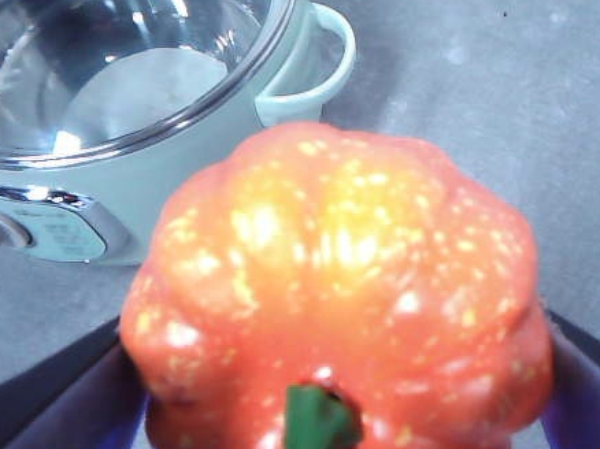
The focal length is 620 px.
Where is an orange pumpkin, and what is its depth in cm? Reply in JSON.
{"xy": [344, 273], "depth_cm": 9.4}
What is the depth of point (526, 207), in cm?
41.8
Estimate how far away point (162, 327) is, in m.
0.10
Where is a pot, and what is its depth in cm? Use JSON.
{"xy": [41, 233], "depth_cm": 32.8}
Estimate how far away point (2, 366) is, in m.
0.38
